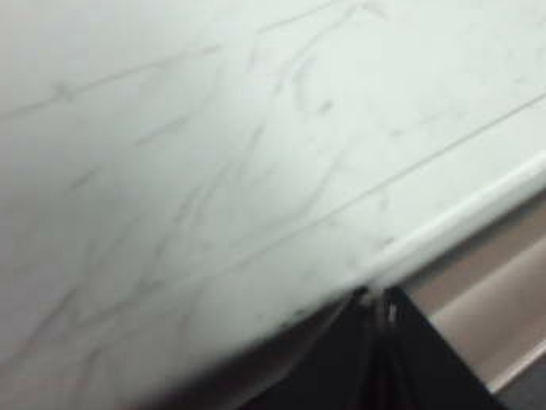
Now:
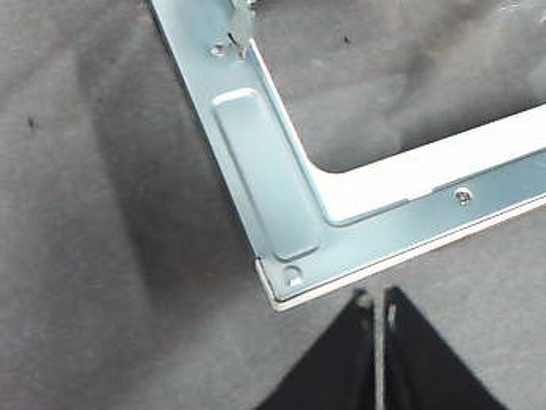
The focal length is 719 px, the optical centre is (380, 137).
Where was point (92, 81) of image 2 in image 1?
out of view
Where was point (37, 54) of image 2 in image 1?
out of view
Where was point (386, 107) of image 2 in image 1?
out of view
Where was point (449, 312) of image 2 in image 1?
out of view
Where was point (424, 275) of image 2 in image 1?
out of view
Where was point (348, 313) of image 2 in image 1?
on the gripper
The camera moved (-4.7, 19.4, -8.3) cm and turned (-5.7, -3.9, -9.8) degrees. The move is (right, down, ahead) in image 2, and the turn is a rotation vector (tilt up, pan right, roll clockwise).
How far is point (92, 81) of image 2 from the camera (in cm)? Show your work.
Same point in image 1: out of view, so can't triangulate
Estimated depth ~ 31.5 cm
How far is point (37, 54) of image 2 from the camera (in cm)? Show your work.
Same point in image 1: out of view, so can't triangulate
Estimated depth ~ 31.4 cm
